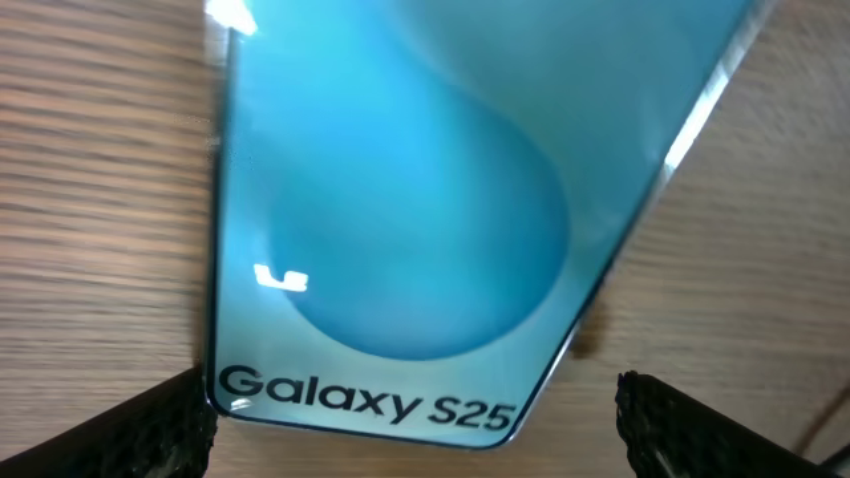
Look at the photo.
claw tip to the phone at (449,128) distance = 0.058 m.
